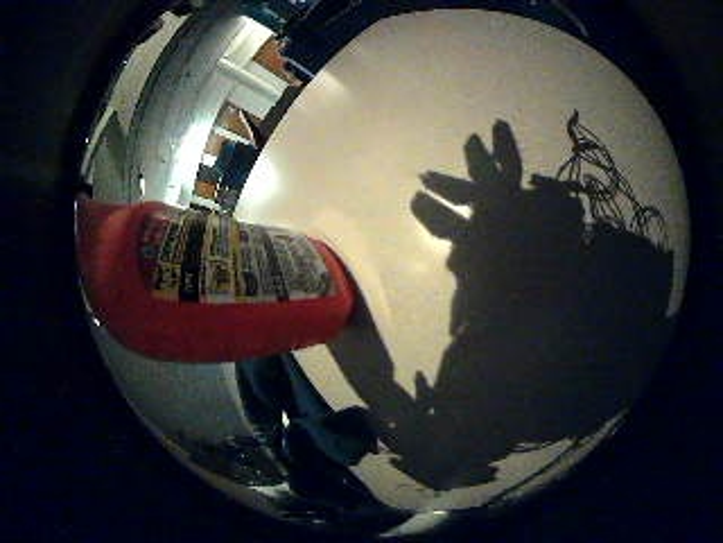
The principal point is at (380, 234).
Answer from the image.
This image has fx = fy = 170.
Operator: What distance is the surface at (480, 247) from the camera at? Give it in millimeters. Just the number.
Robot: 77
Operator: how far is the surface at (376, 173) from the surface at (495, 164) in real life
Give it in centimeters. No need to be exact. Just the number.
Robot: 8
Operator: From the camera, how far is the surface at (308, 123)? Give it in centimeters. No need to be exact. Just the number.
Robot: 24
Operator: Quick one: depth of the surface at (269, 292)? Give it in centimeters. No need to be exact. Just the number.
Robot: 6
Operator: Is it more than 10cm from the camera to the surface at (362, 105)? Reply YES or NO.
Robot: YES
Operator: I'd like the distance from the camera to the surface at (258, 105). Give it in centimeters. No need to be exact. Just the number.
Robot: 373
